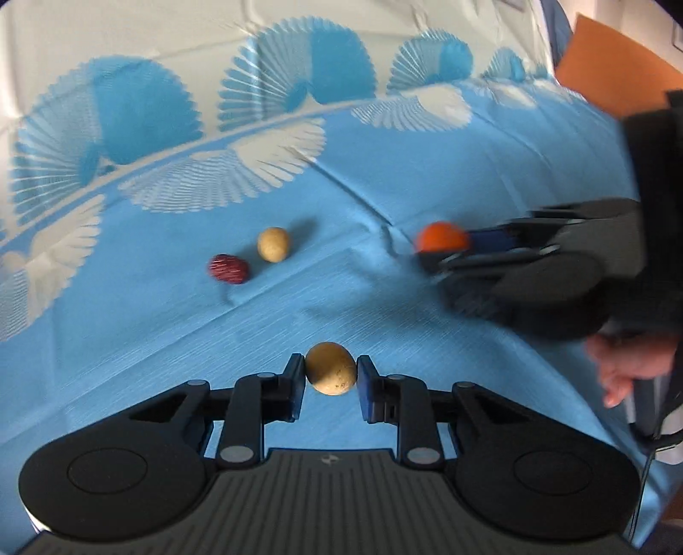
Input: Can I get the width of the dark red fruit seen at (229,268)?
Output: 2 centimetres.
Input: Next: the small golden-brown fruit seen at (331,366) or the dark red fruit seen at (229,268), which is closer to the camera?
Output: The small golden-brown fruit.
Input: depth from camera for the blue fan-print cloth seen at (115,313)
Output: 21 centimetres.
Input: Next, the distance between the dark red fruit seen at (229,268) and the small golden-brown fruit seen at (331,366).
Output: 12 centimetres.
